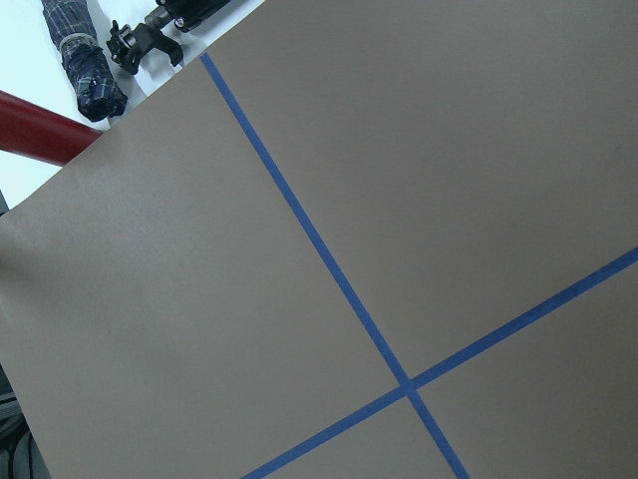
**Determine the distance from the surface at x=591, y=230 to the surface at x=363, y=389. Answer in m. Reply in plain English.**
Straight-line distance, the surface at x=591, y=230 to the surface at x=363, y=389: 0.240 m.

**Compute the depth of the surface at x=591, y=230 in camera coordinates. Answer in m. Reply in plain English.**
In camera coordinates, the surface at x=591, y=230 has a depth of 0.385 m.

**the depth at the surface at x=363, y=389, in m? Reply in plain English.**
The surface at x=363, y=389 has a depth from the camera of 0.428 m.

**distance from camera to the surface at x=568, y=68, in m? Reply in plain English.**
Seen from the camera, the surface at x=568, y=68 lies at a depth of 0.398 m.

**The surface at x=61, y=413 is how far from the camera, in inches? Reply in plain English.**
The surface at x=61, y=413 sits 20.3 in from the camera.

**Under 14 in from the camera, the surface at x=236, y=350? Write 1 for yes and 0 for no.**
0

